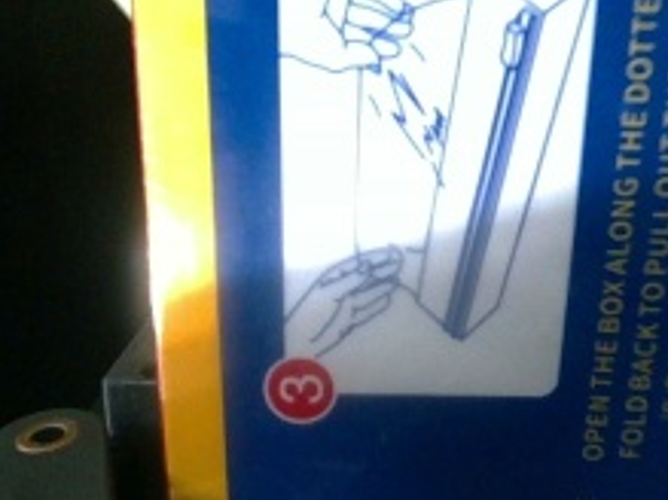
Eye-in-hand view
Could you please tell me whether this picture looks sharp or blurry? The picture looks somewhat blurry and grainy.
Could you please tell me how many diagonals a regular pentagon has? A regular pentagon has five diagonals.
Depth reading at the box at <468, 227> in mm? roughly 63 millimetres
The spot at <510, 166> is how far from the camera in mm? roughly 61 millimetres
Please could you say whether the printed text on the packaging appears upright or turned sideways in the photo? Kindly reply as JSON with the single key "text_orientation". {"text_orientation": "sideways"}
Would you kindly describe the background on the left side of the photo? The background on the left is mostly very dark, nearly black.
